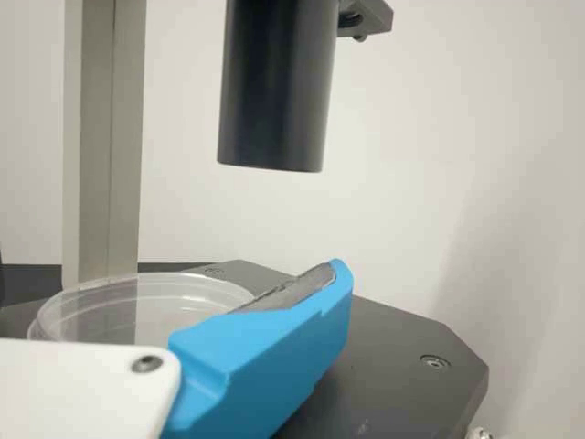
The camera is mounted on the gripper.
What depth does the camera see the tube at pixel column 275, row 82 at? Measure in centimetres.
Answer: 14.9 centimetres
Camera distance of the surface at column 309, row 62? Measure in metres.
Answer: 0.151 metres
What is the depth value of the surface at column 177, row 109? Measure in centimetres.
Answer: 62.2 centimetres
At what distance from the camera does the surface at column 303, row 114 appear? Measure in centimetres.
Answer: 15.3 centimetres
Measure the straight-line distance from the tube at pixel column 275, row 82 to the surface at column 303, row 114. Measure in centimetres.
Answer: 1.6 centimetres
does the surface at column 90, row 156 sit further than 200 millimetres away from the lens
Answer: yes
